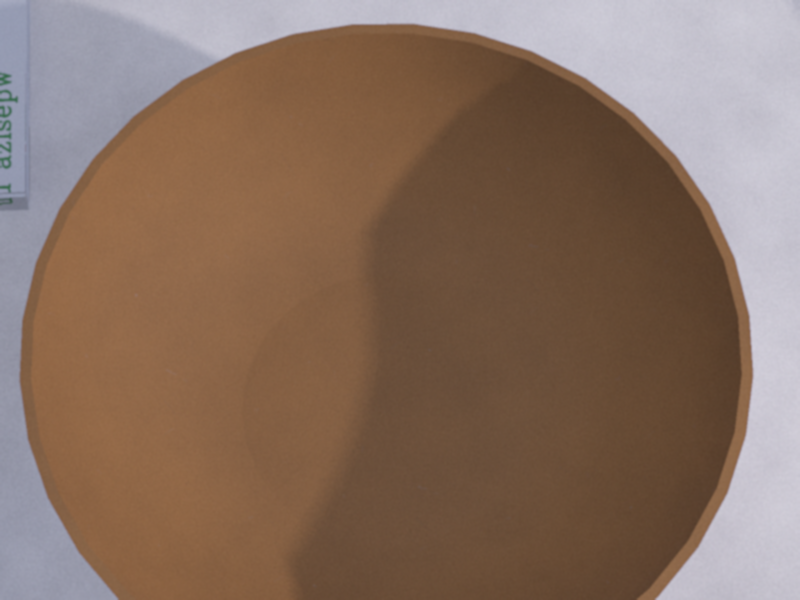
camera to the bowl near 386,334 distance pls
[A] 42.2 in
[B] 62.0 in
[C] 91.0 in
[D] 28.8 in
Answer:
D
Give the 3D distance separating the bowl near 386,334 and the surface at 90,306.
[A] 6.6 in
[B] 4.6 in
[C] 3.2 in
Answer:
C
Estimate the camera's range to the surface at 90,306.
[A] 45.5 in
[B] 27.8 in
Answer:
B
